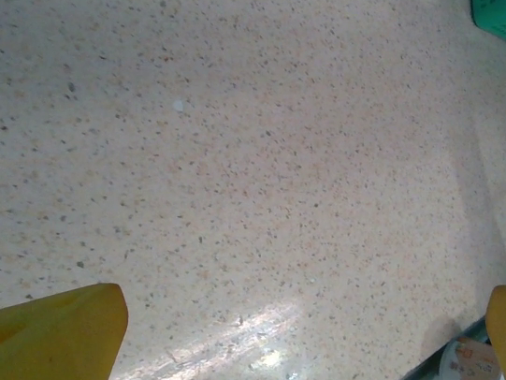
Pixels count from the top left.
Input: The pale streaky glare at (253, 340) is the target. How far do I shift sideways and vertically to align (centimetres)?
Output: Left 3.8 centimeters, down 16.1 centimeters.
